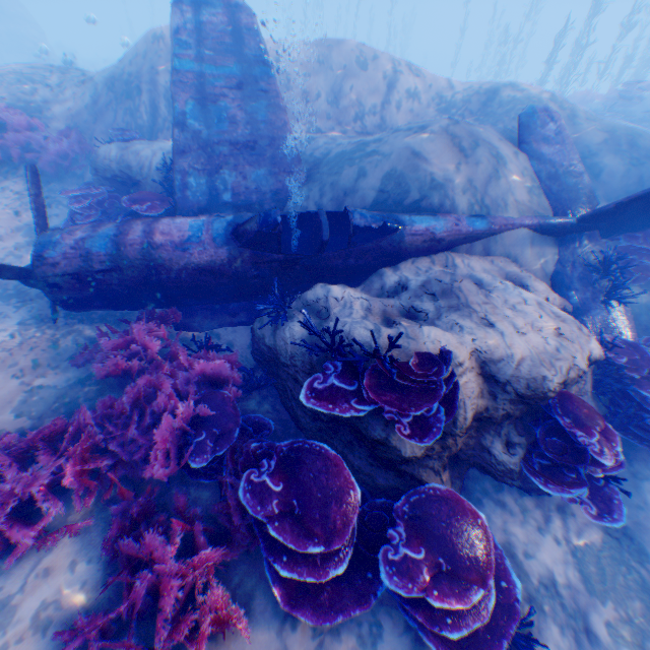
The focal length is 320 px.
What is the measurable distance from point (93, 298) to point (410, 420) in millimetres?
5051

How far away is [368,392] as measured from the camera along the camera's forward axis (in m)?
3.18

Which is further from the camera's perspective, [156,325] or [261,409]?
[156,325]

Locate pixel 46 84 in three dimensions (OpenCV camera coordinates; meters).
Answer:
(-9.28, -8.00, 10.82)

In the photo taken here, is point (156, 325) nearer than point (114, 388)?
No

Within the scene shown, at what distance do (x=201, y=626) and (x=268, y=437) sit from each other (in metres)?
2.02

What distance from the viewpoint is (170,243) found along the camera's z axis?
482 cm

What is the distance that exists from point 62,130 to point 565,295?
13856mm

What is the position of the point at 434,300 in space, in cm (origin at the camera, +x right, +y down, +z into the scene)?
(143, -33, 427)

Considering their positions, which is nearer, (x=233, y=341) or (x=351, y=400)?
(x=351, y=400)

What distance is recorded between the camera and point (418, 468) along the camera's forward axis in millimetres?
3611

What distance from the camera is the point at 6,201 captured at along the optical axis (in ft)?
27.2

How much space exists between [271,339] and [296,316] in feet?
1.67

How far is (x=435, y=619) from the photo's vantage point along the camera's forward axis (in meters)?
2.97

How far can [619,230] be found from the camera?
19.6 feet

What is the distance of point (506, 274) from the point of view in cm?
506

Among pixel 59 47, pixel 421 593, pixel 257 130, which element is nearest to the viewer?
pixel 421 593

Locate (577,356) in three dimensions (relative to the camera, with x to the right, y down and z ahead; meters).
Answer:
(3.00, 0.38, 3.87)

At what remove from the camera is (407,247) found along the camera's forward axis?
5.23 meters

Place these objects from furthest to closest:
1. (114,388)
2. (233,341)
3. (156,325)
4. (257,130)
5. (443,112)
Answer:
(443,112) → (257,130) → (233,341) → (156,325) → (114,388)

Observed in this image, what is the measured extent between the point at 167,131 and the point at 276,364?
8.63 m

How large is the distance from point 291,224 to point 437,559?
15.9 feet

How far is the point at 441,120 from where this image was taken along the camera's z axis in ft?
19.4
